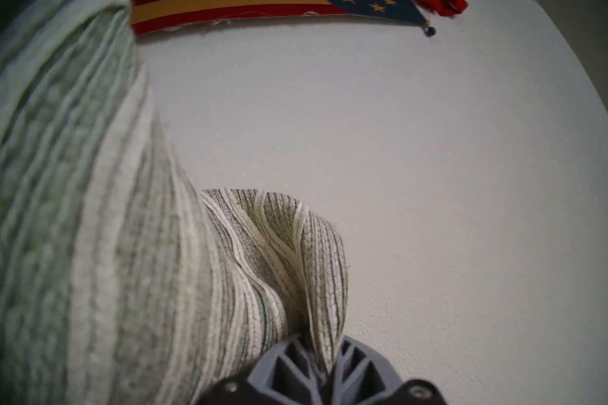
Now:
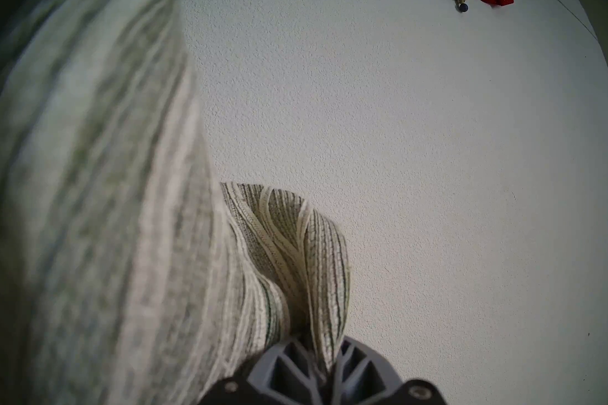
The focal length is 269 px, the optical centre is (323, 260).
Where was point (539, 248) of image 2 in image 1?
[569, 233]
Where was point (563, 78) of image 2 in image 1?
[530, 61]
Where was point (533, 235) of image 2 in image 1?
[560, 224]
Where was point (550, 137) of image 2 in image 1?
[541, 125]
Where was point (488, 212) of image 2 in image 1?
[520, 221]
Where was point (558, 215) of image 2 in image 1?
[573, 195]
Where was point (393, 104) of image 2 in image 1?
[411, 156]
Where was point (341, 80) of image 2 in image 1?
[359, 151]
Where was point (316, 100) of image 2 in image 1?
[345, 179]
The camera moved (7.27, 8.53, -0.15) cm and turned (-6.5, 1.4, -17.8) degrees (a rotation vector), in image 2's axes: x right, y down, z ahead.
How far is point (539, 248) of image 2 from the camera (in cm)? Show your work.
In image 1: (569, 233)
Lens distortion: too large to triangulate
Depth by eye ≈ 60.0 cm
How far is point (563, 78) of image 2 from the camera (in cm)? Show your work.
In image 1: (530, 61)
Lens distortion: too large to triangulate
Depth by eye ≈ 64.6 cm
